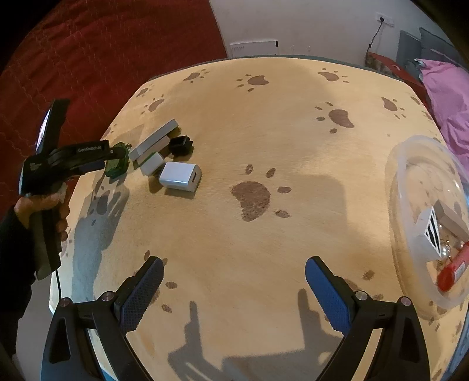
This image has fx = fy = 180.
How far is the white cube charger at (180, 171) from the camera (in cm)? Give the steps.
Real span ≈ 3.1 cm
Endpoints: (177, 189), (182, 162)
Span in the image = √((182 − 177)² + (189 − 162)²) = 27 px
Distance = focal length × real span ÷ span in the image = 180 × 3.1 ÷ 27 = 20.7 cm
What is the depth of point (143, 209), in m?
0.213
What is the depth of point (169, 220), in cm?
19.8
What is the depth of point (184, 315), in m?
0.153
